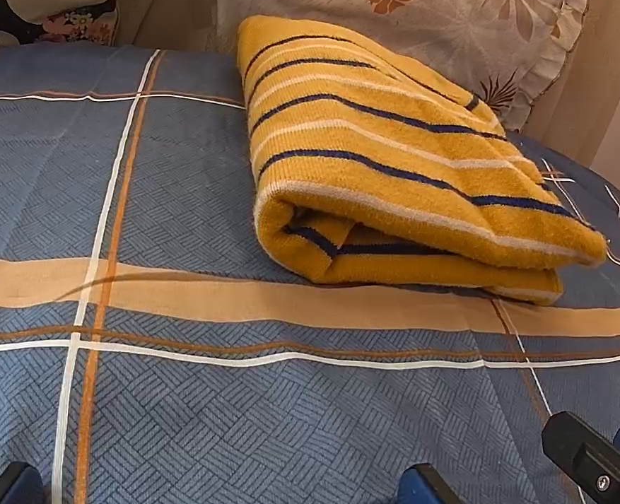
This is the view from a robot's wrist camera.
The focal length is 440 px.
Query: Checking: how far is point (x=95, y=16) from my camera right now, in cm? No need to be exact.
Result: It's about 38 cm away.
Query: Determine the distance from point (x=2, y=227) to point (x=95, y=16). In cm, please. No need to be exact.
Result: 33 cm
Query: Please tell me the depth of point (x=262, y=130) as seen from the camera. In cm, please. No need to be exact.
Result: Its depth is about 20 cm.
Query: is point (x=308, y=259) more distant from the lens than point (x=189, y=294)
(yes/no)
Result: yes
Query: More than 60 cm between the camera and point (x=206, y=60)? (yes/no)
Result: no
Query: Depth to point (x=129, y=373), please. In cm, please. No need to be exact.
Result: Approximately 12 cm.
